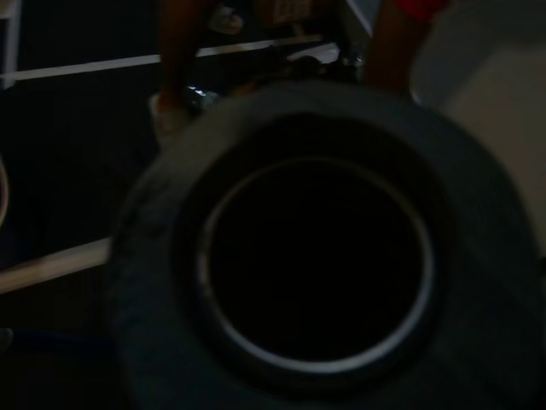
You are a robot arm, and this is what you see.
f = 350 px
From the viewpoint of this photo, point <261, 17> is 112.5 cm away.
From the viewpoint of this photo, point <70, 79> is 96.6 cm away.
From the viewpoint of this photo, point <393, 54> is 58.4 cm away.
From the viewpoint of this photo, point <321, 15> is 116.6 cm away.
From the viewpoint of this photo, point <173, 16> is 67.0 cm away.
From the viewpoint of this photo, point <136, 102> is 94.6 cm away.
